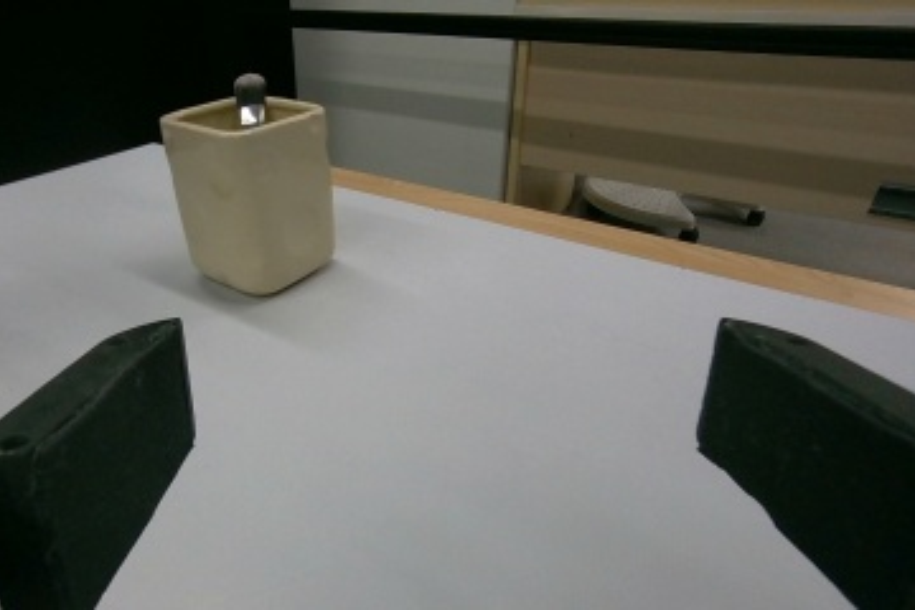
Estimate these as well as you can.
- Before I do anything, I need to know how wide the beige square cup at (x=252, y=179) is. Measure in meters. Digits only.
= 0.096
